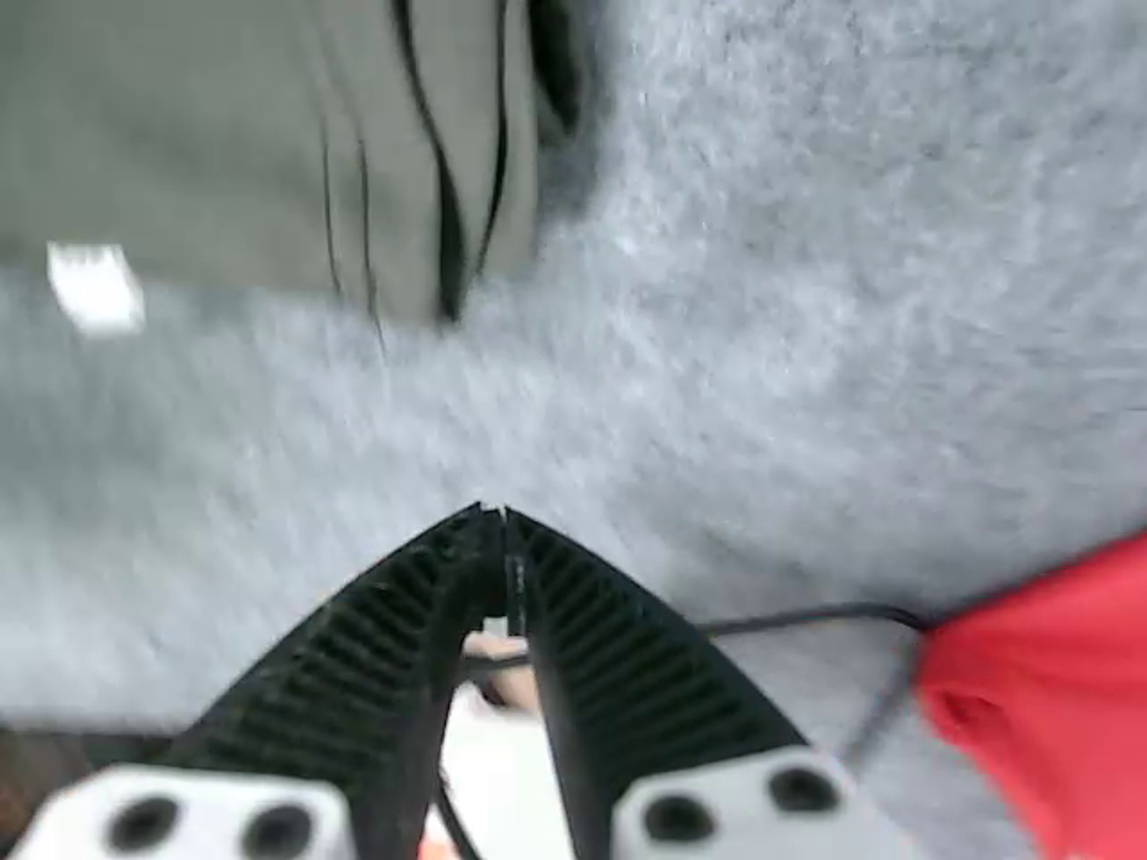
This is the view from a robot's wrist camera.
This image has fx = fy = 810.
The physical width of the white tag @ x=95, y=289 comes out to 2.0 cm.
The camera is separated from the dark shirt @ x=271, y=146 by 16.1 cm.
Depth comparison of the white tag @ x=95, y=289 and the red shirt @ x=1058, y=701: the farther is the red shirt.
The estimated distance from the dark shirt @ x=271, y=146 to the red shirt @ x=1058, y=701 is 22.8 cm.
